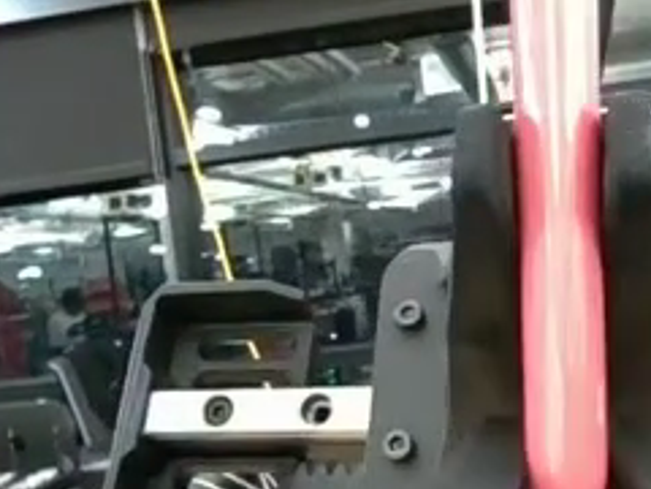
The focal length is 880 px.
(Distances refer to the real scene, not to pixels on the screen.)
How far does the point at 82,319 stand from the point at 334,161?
1.21 m

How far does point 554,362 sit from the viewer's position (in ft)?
0.29

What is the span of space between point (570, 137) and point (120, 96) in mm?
3688

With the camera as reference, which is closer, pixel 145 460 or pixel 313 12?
pixel 145 460

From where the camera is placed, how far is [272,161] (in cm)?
375.9

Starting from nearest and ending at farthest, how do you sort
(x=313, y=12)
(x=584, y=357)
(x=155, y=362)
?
(x=584, y=357) < (x=155, y=362) < (x=313, y=12)

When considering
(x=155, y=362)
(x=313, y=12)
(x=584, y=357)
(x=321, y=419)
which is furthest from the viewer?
(x=313, y=12)

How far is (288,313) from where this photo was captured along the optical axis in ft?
0.64

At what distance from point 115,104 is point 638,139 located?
3.69 meters

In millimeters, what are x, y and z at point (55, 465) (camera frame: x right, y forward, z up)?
(-633, 2204, -533)

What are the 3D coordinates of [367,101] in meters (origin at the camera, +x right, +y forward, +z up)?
(0.187, 3.661, 0.579)

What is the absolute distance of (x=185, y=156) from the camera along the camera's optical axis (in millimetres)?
3642

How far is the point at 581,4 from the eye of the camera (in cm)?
9.3

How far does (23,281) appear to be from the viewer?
382.8 cm

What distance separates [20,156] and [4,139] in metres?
0.09

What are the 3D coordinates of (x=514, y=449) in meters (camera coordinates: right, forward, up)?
(0.020, 0.088, -0.021)

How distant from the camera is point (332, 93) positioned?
3.69 metres

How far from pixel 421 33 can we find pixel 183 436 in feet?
11.65

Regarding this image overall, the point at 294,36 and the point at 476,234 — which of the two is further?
the point at 294,36

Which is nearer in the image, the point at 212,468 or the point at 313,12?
the point at 212,468

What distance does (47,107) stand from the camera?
12.185ft

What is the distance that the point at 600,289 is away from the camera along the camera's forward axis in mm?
92

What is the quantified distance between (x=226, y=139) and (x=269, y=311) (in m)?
3.65
